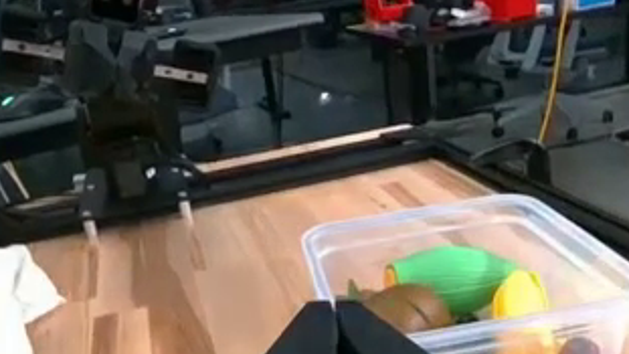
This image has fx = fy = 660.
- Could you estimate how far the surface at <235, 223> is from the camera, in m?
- Roughly 0.689 m.
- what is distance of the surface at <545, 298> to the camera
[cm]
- Roughly 41.3 cm.
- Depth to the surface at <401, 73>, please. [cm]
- Roughly 297.8 cm.
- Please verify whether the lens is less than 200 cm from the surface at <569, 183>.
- No.
